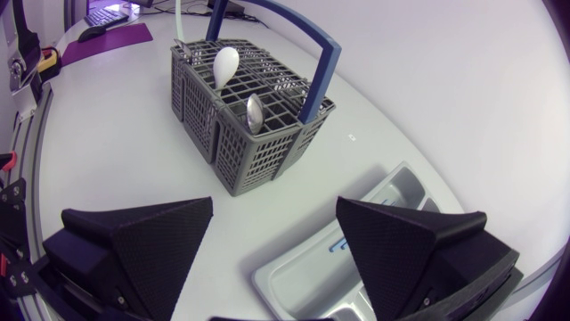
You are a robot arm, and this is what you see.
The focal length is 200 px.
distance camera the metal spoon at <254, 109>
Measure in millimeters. 165 mm
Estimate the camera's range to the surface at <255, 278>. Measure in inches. 6.8 in
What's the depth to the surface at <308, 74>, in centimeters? 60.4 cm
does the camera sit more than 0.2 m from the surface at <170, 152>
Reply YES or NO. YES
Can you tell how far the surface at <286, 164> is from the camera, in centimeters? 27.7 cm
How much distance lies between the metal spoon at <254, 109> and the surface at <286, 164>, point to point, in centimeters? 12.8 cm
